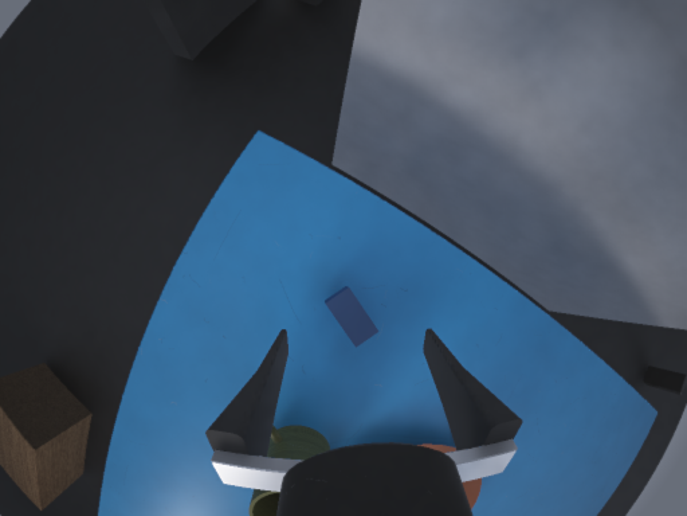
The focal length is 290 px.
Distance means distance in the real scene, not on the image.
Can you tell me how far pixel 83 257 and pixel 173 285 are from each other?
1.06 meters

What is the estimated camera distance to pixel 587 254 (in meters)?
0.51

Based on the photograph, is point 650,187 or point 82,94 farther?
point 82,94

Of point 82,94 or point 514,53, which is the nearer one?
point 514,53

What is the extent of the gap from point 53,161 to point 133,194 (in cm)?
65.5

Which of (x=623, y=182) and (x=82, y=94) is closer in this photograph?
(x=623, y=182)

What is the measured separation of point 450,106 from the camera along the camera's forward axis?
40.6cm

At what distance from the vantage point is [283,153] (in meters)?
0.27

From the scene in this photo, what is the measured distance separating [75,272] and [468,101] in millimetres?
1420

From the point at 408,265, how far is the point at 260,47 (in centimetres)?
118.1

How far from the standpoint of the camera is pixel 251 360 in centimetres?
26.0

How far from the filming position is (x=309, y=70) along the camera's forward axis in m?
0.96

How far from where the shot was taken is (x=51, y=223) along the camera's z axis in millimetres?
815

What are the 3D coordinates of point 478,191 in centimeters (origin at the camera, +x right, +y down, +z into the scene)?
(30.9, -15.2, 59.6)

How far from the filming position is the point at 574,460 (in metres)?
0.30

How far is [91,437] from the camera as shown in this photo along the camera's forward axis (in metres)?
0.78

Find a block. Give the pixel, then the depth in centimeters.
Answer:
[350,316], 24.7 centimeters

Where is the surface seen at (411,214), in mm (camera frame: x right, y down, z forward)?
(234, -151, 965)
